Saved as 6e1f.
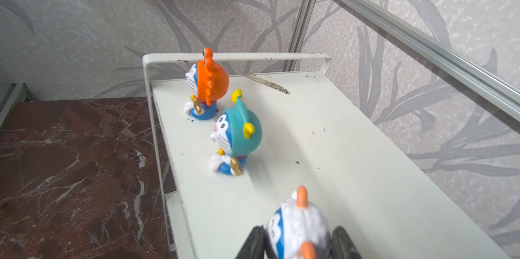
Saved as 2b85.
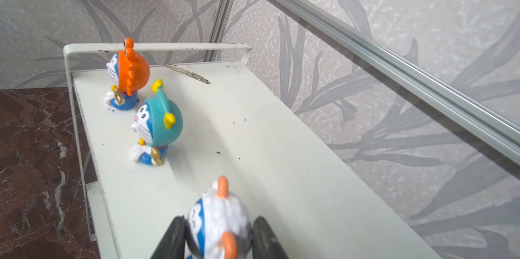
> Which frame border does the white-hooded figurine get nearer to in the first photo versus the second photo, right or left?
right
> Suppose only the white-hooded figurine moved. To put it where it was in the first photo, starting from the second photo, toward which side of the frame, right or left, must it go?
right
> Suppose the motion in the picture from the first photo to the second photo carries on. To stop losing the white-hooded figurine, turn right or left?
left
